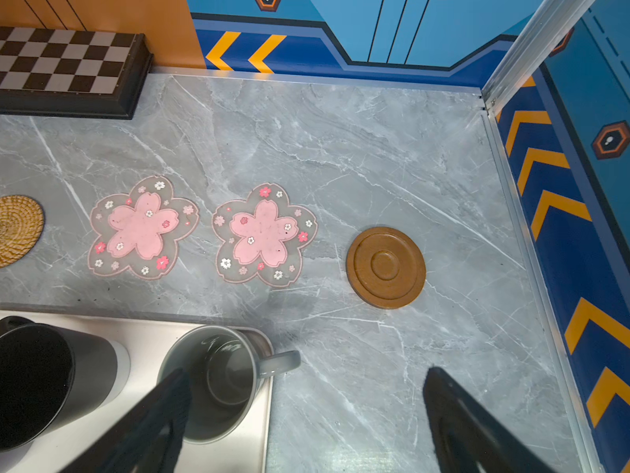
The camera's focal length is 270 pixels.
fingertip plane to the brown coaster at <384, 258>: 25.6 cm
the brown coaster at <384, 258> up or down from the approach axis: Down
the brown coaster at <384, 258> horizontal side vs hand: Right
